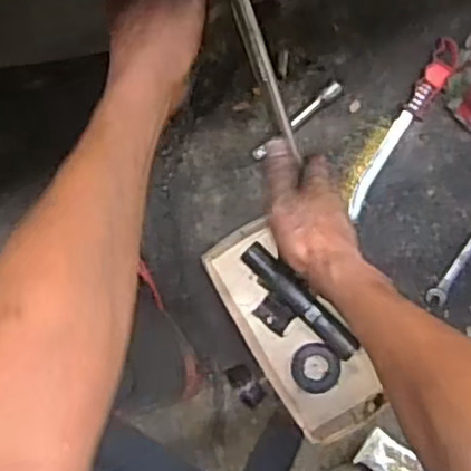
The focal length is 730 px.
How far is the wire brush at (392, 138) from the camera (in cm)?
81.0
